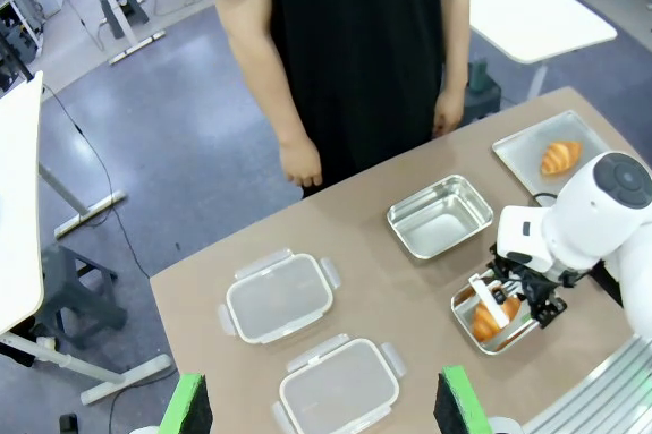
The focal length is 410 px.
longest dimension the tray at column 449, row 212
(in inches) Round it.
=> about 7 in
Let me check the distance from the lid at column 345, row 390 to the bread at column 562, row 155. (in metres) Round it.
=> about 0.68 m
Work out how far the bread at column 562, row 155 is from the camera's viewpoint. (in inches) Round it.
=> about 31 in
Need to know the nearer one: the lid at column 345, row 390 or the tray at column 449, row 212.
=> the lid
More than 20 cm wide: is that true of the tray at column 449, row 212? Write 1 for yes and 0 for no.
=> 0
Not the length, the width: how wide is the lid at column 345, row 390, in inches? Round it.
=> about 7 in
